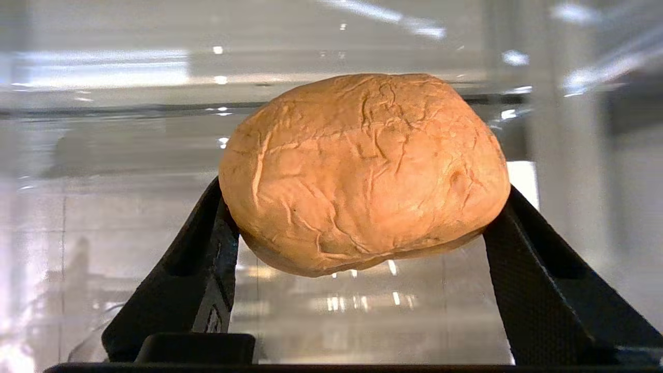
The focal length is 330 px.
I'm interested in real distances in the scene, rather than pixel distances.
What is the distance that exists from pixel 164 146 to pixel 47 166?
4.25 inches

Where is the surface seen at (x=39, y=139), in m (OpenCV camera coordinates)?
(-0.270, -0.042, 0.305)

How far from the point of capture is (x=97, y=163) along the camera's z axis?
305mm

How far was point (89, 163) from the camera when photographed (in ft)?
0.999

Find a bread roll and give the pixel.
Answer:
(364, 171)

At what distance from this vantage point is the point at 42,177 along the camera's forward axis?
303 mm

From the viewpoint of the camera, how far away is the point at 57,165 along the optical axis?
0.304 m

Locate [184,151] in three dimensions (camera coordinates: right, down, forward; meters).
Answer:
(-0.138, -0.032, 0.310)

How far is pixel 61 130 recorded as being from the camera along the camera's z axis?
12.05 inches

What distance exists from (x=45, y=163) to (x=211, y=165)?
151 mm

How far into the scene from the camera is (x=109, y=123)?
1.006 feet

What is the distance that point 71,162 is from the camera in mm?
304

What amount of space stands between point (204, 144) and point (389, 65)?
7.16 inches

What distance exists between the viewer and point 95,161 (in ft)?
1.001
